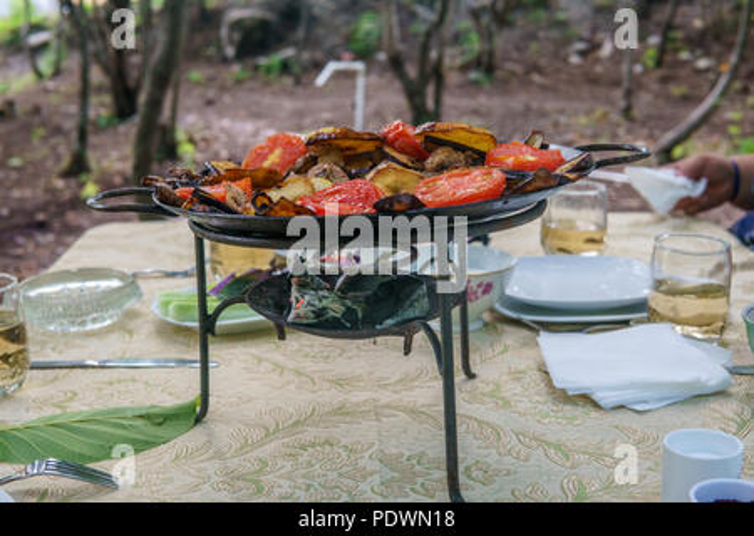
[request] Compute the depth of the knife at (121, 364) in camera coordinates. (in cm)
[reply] Approximately 112.3 centimetres.
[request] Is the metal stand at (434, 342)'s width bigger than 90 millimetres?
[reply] Yep.
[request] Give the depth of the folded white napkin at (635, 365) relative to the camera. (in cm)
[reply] Approximately 105.9 centimetres.
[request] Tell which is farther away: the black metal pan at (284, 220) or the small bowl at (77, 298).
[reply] The small bowl.
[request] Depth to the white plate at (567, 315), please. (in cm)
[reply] Approximately 119.9 centimetres.
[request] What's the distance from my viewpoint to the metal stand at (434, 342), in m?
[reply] Approximately 0.943 metres.
